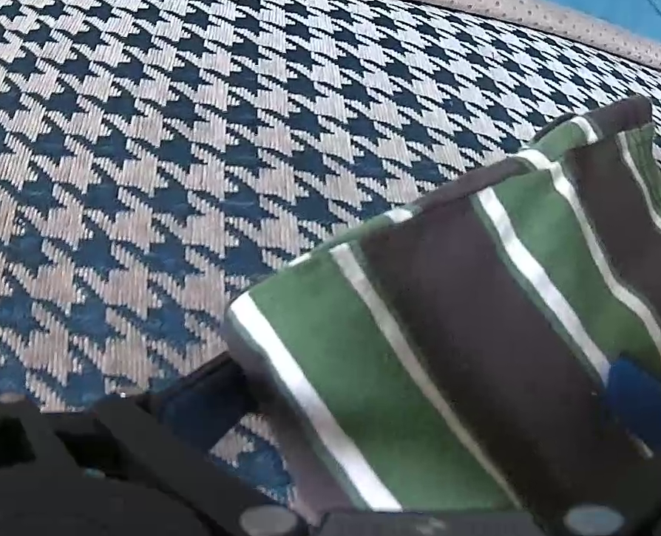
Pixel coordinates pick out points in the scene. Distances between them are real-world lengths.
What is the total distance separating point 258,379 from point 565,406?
0.263 feet

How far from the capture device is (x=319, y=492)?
0.129m

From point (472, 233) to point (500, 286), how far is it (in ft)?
0.054

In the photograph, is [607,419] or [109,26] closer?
[607,419]

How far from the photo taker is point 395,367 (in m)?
0.128

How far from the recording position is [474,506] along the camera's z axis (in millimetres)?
118

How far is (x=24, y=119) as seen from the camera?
0.602ft

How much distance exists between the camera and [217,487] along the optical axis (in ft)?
0.239

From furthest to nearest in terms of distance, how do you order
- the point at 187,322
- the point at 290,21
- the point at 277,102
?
the point at 290,21 → the point at 277,102 → the point at 187,322

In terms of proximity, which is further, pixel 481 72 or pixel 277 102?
pixel 481 72

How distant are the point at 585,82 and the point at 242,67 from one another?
0.690 feet

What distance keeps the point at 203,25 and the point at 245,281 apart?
138mm

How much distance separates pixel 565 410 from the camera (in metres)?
0.135

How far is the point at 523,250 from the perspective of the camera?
15.0 cm

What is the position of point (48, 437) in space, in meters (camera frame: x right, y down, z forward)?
(-0.049, 0.029, 0.082)

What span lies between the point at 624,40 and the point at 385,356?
35.6cm

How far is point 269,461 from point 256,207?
86mm

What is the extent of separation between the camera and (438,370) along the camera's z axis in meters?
0.132

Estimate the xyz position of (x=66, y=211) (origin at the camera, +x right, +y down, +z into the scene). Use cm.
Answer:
(-8.9, -1.7, 16.9)

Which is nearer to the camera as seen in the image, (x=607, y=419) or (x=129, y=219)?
(x=607, y=419)

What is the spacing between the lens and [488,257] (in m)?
0.148

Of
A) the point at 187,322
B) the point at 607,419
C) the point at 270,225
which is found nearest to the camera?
the point at 607,419

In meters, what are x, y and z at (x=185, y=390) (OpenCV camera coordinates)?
(-0.031, 0.026, 0.114)
